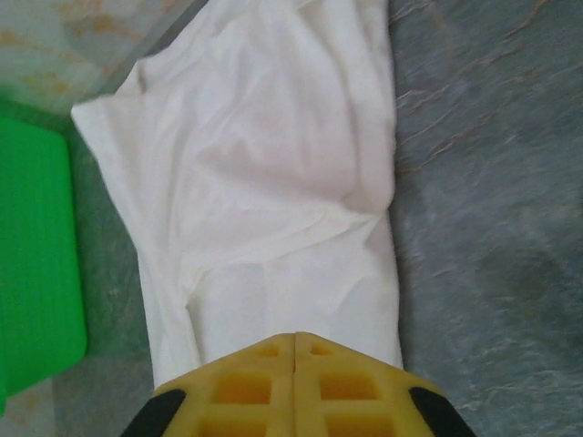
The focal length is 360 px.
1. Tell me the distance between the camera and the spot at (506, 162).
13.9 centimetres
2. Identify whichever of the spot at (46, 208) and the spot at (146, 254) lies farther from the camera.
the spot at (46, 208)
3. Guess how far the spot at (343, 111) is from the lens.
18.1 centimetres
